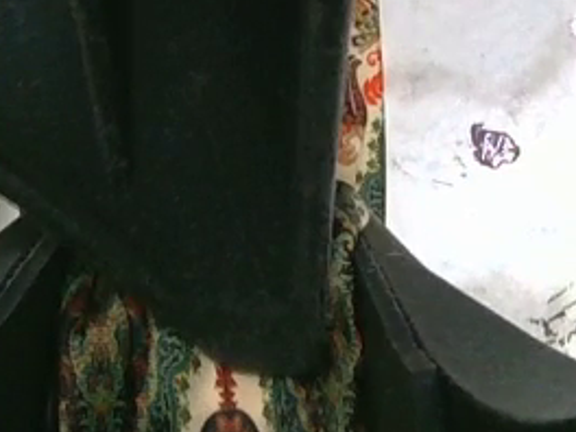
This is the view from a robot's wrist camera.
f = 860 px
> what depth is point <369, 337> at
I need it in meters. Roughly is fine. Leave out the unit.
0.11
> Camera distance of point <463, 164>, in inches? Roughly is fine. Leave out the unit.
6
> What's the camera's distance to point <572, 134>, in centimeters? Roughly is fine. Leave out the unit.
16
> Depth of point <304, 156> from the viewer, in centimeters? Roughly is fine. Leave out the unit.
9
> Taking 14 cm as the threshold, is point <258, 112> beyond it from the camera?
no
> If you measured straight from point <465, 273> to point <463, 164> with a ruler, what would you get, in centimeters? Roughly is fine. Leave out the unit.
2
